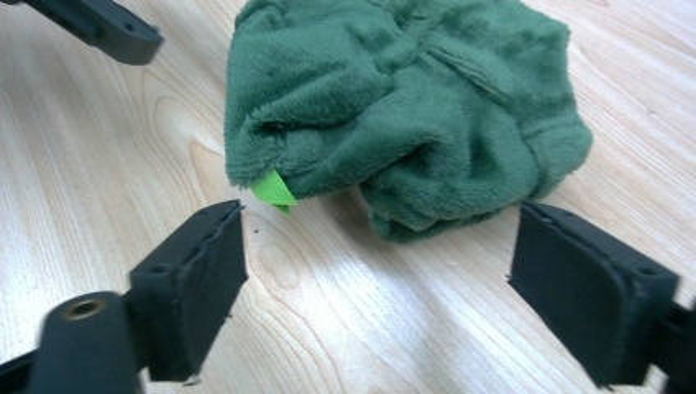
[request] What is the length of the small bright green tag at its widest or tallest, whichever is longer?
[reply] 0.6 inches
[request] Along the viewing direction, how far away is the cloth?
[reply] 5.0 inches
